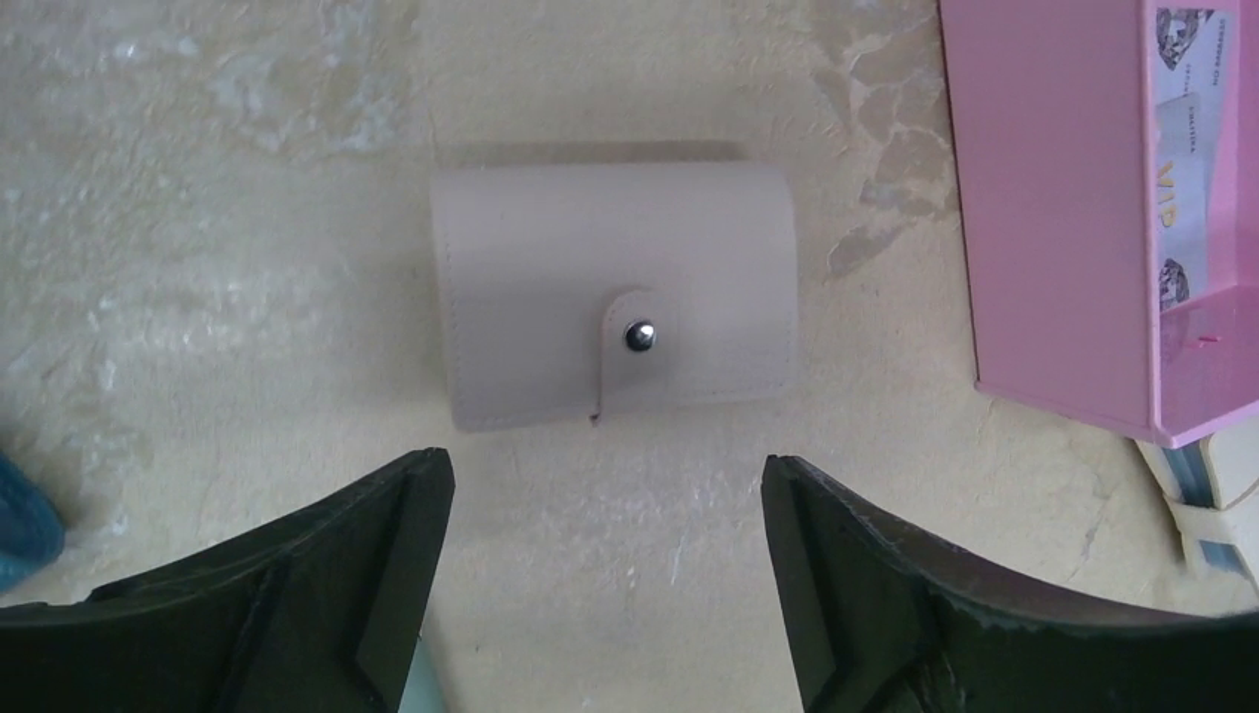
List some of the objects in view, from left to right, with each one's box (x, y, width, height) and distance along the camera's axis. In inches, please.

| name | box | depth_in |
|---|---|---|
| blue object | [0, 455, 64, 136] | 6.5 |
| beige leather wallet | [431, 162, 366, 269] | 6.9 |
| pink box | [940, 0, 319, 447] | 7.7 |
| white and blue object | [1139, 419, 120, 169] | 10.5 |
| printed paper | [1151, 9, 83, 300] | 10.0 |
| blue object | [1164, 441, 82, 132] | 10.9 |

